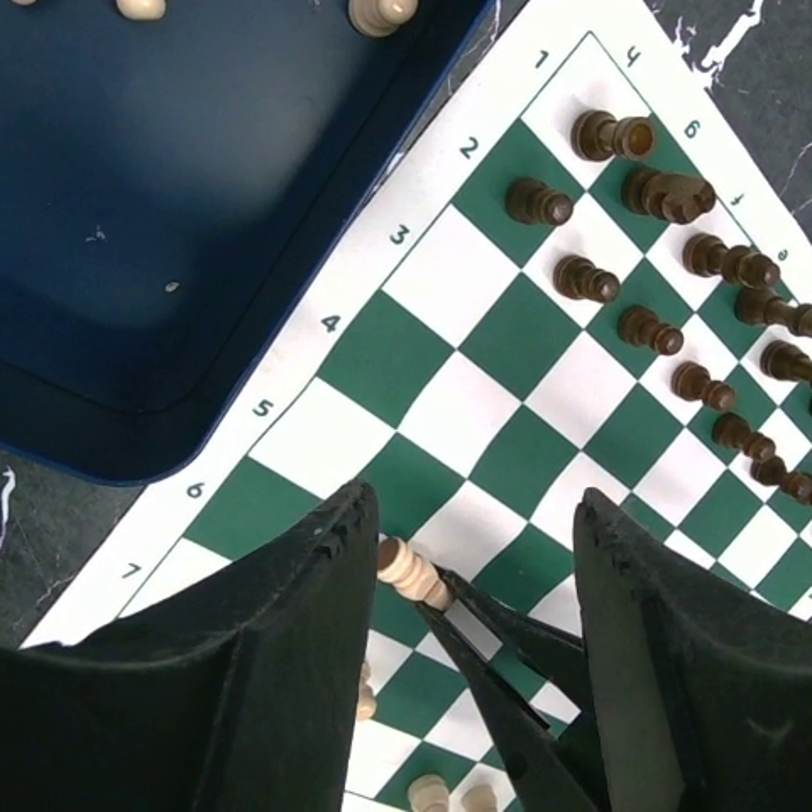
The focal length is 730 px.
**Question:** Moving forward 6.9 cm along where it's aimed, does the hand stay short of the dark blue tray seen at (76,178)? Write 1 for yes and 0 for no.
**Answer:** 1

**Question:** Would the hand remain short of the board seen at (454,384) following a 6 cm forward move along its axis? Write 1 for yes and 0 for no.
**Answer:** 1

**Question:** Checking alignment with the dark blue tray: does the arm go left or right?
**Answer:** left

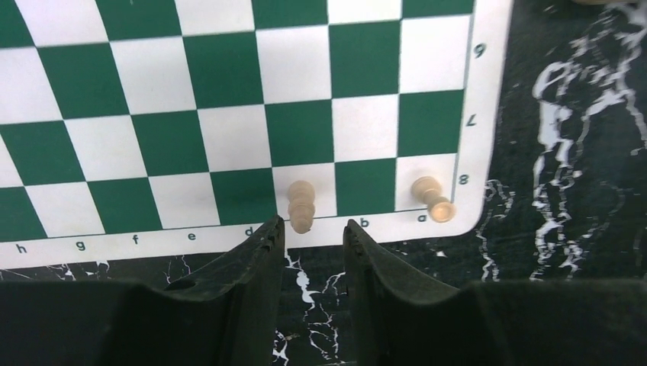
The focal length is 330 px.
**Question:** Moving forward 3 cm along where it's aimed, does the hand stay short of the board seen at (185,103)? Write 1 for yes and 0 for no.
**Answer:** 1

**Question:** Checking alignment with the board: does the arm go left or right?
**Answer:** left

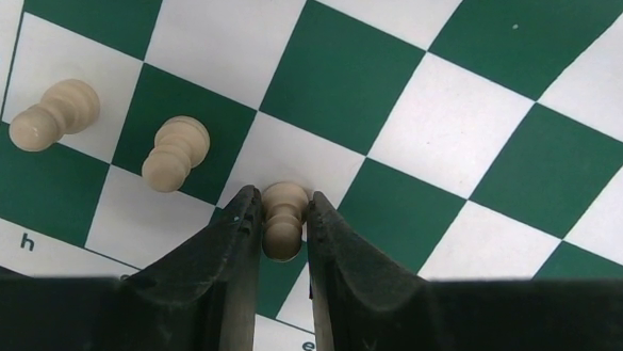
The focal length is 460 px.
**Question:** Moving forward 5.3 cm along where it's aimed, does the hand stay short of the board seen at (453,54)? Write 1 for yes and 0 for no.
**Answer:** 0

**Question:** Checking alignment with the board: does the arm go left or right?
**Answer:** right

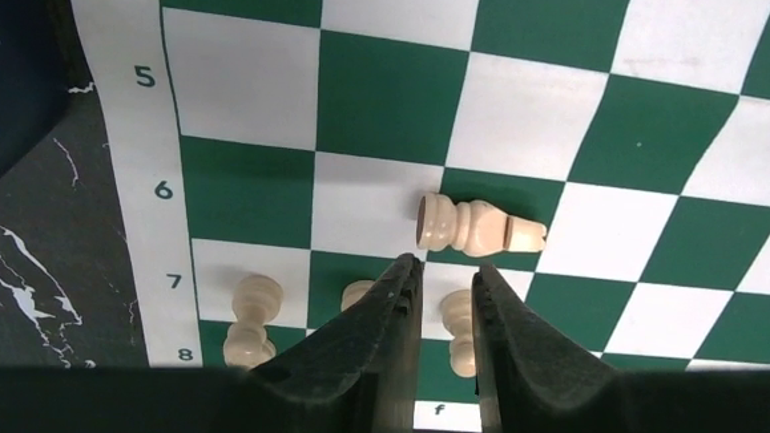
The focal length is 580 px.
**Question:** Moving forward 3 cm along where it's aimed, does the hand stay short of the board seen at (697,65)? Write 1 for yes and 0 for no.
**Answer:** 1

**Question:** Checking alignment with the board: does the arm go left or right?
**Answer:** right

